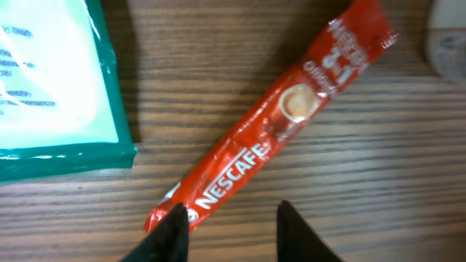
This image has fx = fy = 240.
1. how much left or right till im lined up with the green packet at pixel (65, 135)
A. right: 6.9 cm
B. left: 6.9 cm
B
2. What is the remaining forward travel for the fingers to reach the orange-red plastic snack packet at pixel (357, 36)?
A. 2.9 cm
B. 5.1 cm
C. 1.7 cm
A
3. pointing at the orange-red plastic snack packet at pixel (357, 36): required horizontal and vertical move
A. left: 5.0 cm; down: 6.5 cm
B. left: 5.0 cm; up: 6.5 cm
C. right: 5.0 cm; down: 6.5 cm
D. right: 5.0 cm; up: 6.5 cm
D
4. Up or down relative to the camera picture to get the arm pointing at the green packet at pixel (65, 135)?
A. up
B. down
A
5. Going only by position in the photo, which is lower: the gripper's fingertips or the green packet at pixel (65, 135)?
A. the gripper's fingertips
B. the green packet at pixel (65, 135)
A
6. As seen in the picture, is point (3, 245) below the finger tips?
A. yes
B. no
A
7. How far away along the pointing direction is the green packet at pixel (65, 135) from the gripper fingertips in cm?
1.6 cm
